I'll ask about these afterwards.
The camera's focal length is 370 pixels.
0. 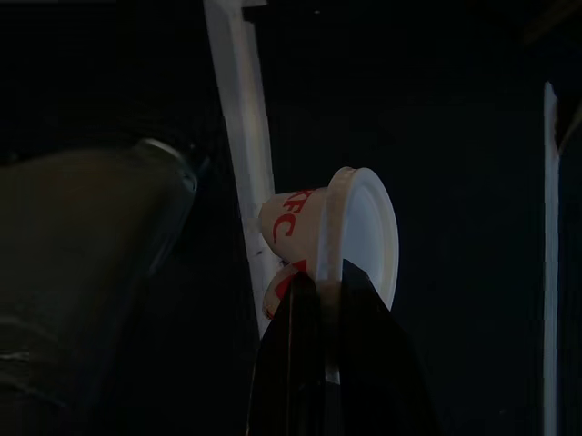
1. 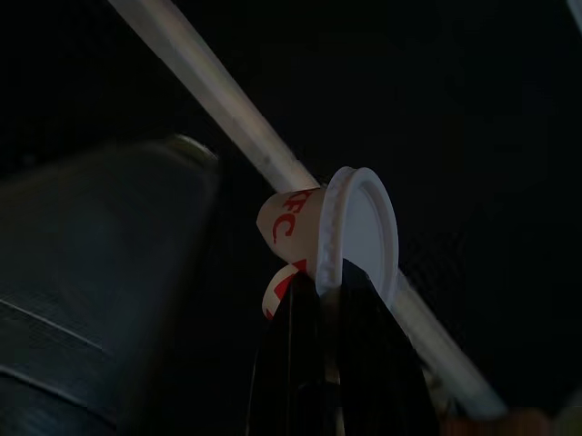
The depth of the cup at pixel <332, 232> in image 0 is 93 mm.
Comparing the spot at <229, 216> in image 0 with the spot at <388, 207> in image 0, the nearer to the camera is the spot at <388, 207> in image 0.
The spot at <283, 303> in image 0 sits 82 mm from the camera.
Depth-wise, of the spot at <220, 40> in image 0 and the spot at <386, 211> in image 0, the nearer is the spot at <386, 211> in image 0.
